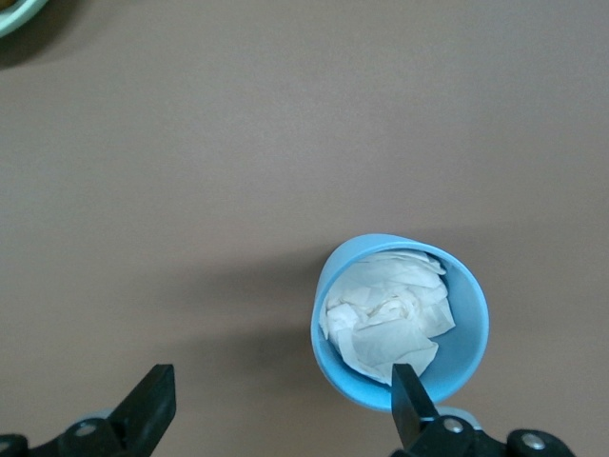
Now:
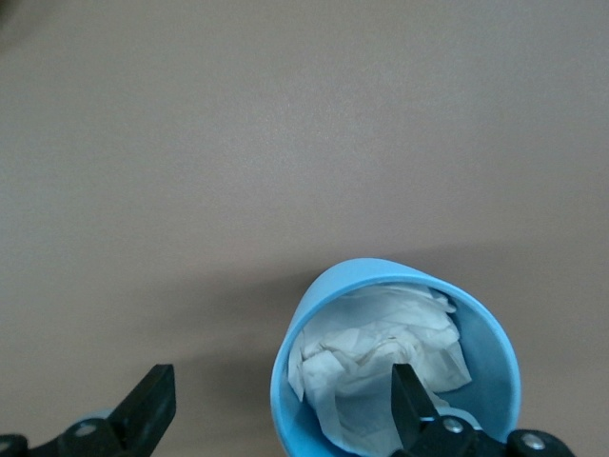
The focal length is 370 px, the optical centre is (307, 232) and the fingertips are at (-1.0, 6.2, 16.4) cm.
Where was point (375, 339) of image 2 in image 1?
[382, 296]
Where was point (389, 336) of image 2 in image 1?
[393, 295]
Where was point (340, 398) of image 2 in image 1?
[355, 339]
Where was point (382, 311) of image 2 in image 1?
[389, 273]
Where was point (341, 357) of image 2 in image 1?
[356, 309]
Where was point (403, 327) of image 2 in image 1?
[405, 287]
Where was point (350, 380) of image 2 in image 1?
[362, 327]
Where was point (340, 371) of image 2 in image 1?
[355, 320]
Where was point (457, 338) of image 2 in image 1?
[445, 295]
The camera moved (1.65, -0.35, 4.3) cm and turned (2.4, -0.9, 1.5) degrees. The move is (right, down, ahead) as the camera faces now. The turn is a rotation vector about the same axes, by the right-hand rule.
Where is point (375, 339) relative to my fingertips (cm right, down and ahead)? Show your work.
In image 1: (382, 296)
Lens distortion: small
With the camera's turn undone = (382, 296) rotated by (-2.4, 0.9, -1.5) degrees = (391, 310)
Parallax in y = 310 - 339 = -29 px
Pixels from centre = 310 - 232 = 78 px
Depth = (focal length · move down - pixels from centre · move ahead) / parallax = (370 · (-0.35) - 78 · 4.3) / (-29) = (-129.5 - 335.4) / (-29) = -464.9 / (-29) = 16.0 cm
Right of the camera = (x - centre x) · depth / focal length = (375 - 307) · 16.0 / 370 = 2.9 cm
Down from the camera = (y - centre y) · depth / focal length = (339 - 232) · 16.0 / 370 = 4.6 cm
From the fingertips = (right, down, depth) - fingertips = (2.9, 4.6, 16.0) - (-1.0, 6.2, 16.4) = (3.9, -1.6, -0.4) cm
Would closing now pinch that exact spot? maybe
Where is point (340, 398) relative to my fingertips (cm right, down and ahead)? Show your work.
In image 1: (355, 339)
Lens distortion: small
With the camera's turn undone = (355, 339) rotated by (-2.4, 0.9, -1.5) degrees = (365, 355)
Parallax in y = 355 - 398 = -43 px
Pixels from centre = 355 - 232 = 123 px
Depth = (focal length · move down - pixels from centre · move ahead) / parallax = (370 · (-0.35) - 123 · 4.3) / (-43) = (-129.5 - 528.9) / (-43) = -658.4 / (-43) = 15.3 cm
Right of the camera = (x - centre x) · depth / focal length = (340 - 307) · 15.3 / 370 = 1.4 cm
Down from the camera = (y - centre y) · depth / focal length = (398 - 232) · 15.3 / 370 = 6.9 cm
From the fingertips = (right, down, depth) - fingertips = (1.4, 6.9, 15.3) - (-1.0, 6.2, 16.4) = (2.4, 0.7, -1.1) cm
Would closing now pinch that exact spot? maybe
